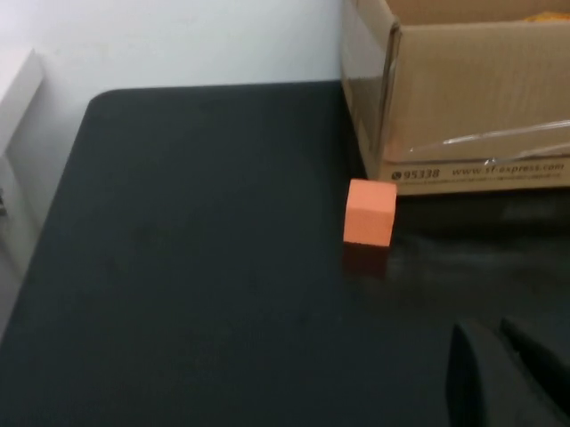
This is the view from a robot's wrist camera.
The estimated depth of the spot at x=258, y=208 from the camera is 18.3 in.
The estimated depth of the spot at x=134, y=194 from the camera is 19.0 in.
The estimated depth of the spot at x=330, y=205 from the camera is 18.4 in.
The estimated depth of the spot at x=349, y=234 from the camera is 16.9 in.
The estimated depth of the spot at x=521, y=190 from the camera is 18.8 in.
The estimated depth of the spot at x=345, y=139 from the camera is 21.4 in.
